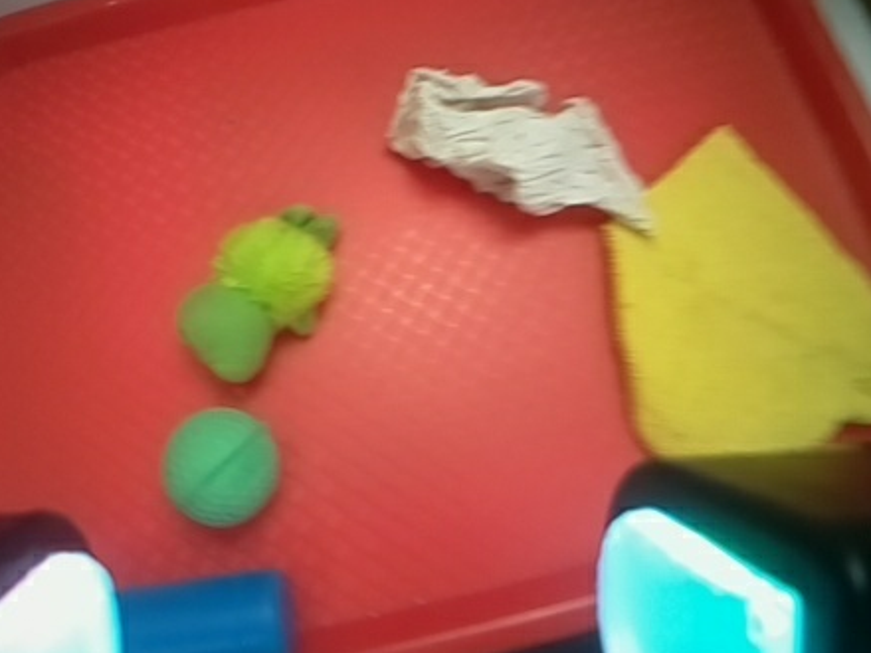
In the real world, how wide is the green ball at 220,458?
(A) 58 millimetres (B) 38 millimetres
B
